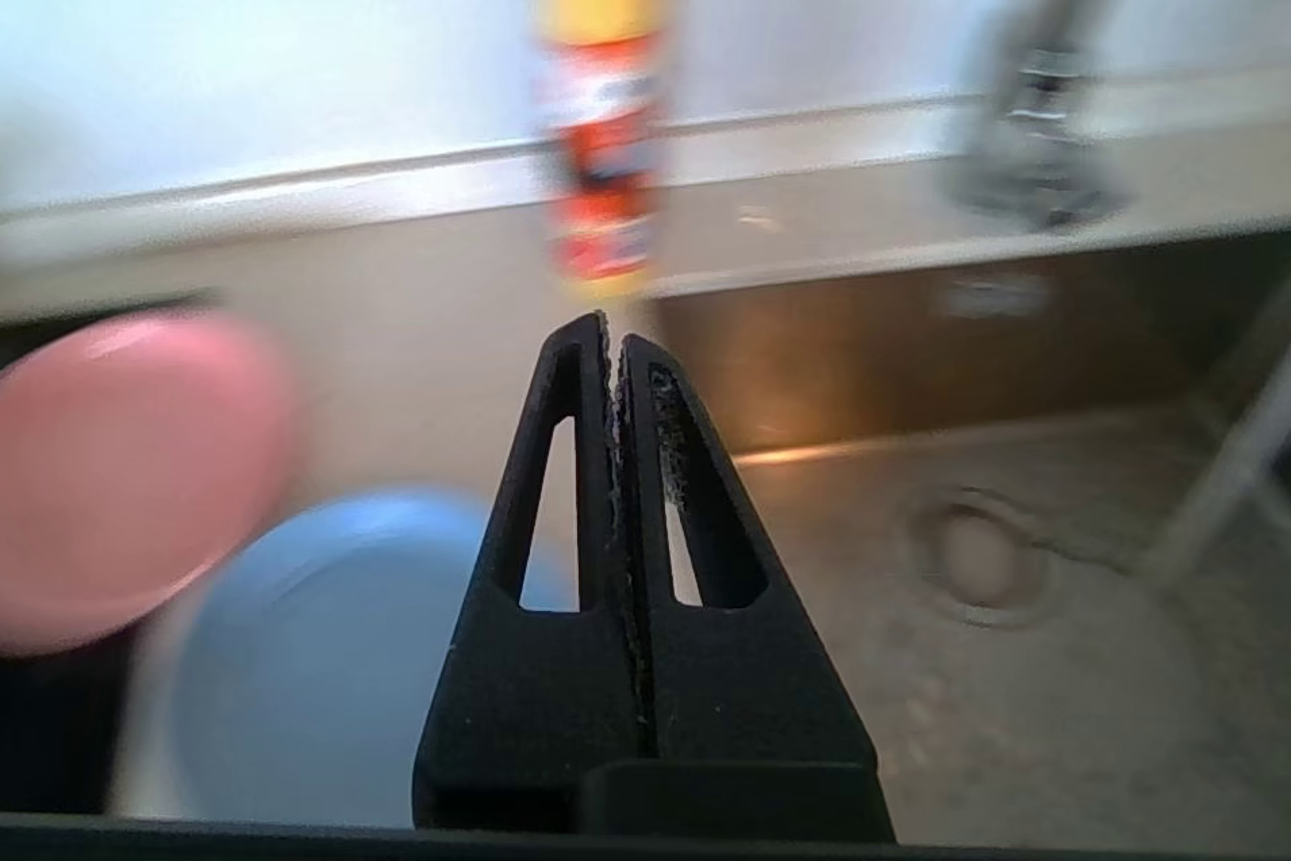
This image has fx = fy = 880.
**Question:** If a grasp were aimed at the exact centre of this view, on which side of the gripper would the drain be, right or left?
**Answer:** right

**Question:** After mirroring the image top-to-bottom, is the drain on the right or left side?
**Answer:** right

